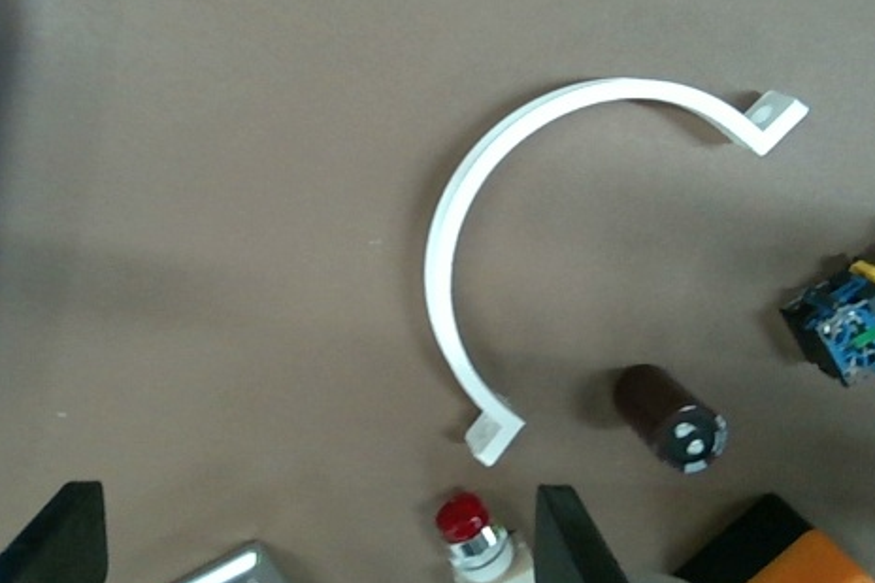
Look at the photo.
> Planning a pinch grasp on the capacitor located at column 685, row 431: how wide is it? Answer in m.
0.028
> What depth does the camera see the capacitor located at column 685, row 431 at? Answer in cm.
29.5
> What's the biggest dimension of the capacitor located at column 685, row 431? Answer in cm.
5.3
